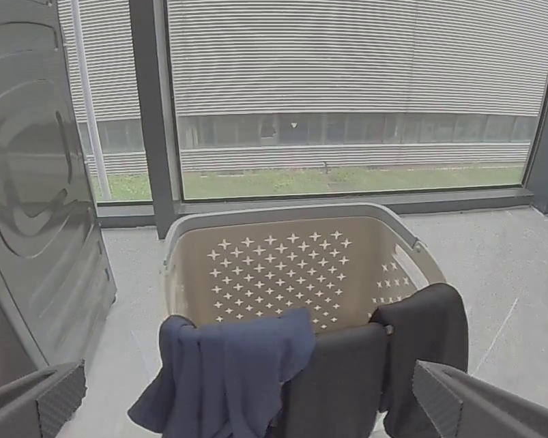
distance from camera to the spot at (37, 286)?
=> 0.485 m
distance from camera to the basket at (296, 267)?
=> 0.654 m
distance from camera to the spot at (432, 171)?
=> 1.293 m
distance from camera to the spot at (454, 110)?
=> 1.171 m
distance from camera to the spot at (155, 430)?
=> 0.425 m
